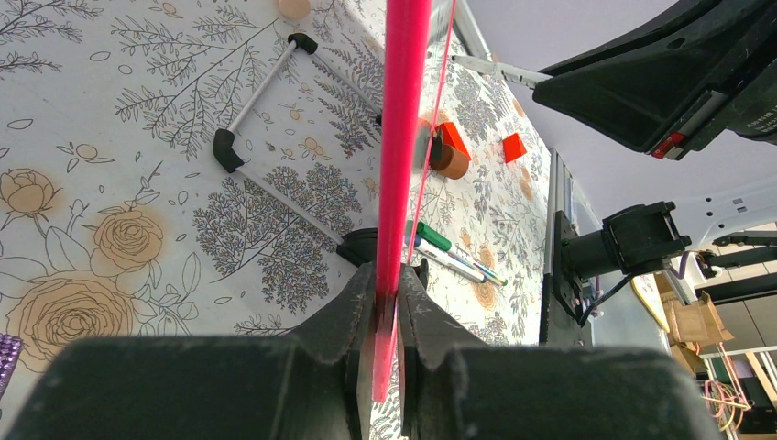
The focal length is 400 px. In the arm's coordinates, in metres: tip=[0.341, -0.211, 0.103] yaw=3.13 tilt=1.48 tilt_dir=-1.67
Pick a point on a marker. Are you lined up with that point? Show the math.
Marker: at (424, 247)
Going straight down, the gripper lands at: (259, 329)
Gap right in the picture ~ 0.129 m
Gap up in the picture ~ 0.098 m
Picture right, in the arm's axes = (cos(yaw), sin(yaw)) = (cos(3.13), sin(3.13)) = (-1.000, 0.012)
Picture up, in the arm's axes = (-sin(yaw), cos(yaw)) = (-0.012, -1.000)
Move = gap right * picture right + gap up * picture up = 0.129 * (-1.000, 0.012) + 0.098 * (-0.012, -1.000) = (-0.130, -0.096) m
New position = tip + move = (0.341, -0.211) + (-0.130, -0.096) = (0.211, -0.307) m
Distance to move = sqrt((-0.130)**2 + (-0.096)**2) = 0.162 m
Lined up (within 0.02 m)? 0.162 >= 0.02, so no
